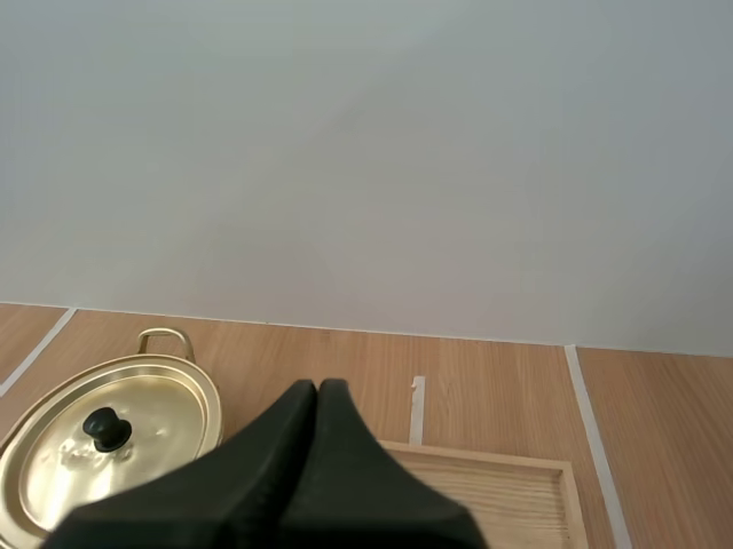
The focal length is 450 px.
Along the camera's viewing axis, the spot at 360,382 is 46.9 centimeters out.
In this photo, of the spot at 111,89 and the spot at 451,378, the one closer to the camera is the spot at 111,89.
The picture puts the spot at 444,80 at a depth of 33.2 centimeters.
